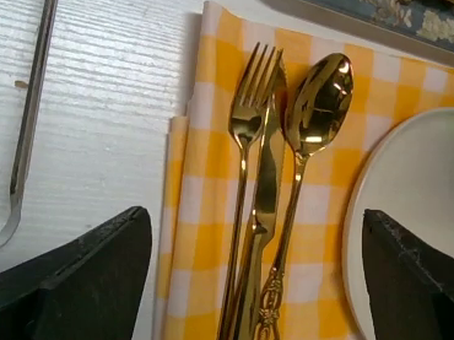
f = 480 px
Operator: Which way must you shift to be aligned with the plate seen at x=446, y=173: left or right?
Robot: right
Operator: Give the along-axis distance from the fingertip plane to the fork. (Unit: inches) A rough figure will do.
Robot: 5 in
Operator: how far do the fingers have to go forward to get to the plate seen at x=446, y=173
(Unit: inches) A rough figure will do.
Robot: 6 in
